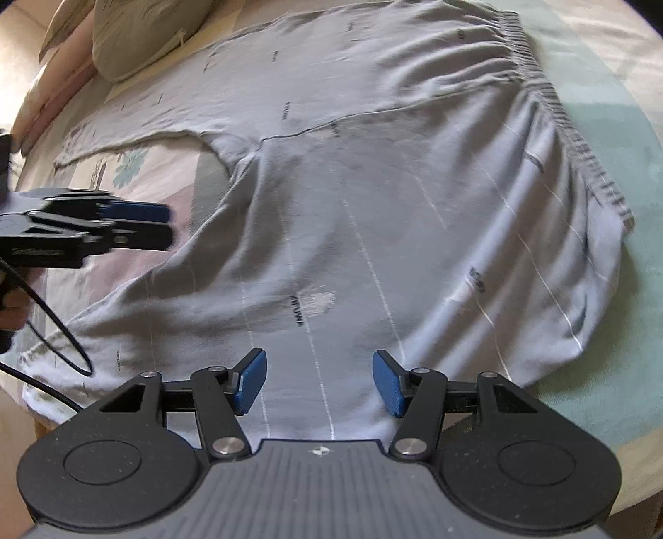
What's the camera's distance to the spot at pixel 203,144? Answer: About 259 millimeters.
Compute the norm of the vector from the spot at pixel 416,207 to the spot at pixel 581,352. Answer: About 130 millimeters.
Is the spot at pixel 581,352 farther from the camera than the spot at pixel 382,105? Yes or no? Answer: No.
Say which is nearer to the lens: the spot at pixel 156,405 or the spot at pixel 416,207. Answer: The spot at pixel 156,405.
